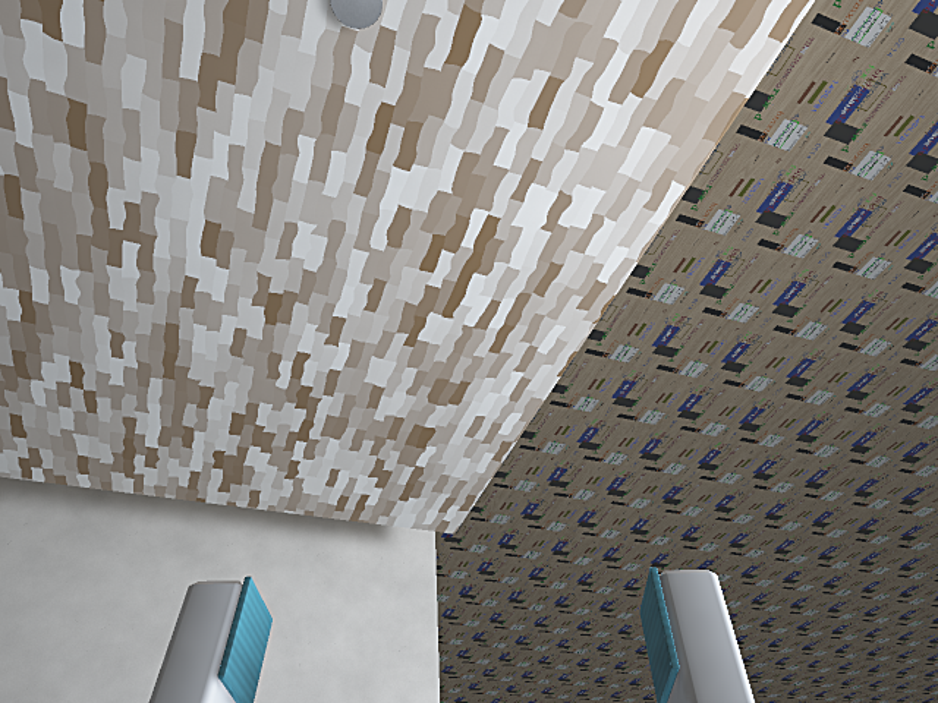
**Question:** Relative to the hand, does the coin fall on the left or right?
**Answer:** left

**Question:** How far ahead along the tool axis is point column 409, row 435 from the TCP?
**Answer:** 0.271 m

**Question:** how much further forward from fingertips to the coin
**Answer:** 0.245 m

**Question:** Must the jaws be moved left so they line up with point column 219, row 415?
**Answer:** yes

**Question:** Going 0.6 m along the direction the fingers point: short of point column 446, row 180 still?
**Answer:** no

